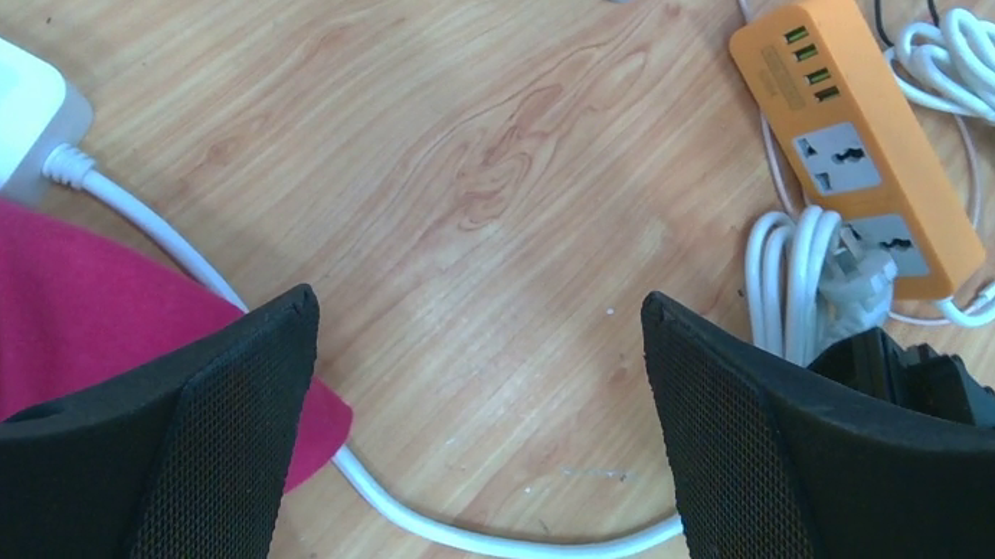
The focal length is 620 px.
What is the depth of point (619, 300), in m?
0.28
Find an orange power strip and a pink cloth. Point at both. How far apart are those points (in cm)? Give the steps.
Orange power strip: at (805, 51), depth ≈ 28.5 cm
Pink cloth: at (16, 310), depth ≈ 15.9 cm
Gap across the image ≈ 28.9 cm
Depth gap = 28.5 - 15.9 = 12.6 cm
Total distance = sqrt(gap across the image^2 + depth gap^2) = sqrt(28.9^2 + 12.6^2) = 31.5 cm
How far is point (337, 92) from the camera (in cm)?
25.2
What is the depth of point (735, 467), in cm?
9.1
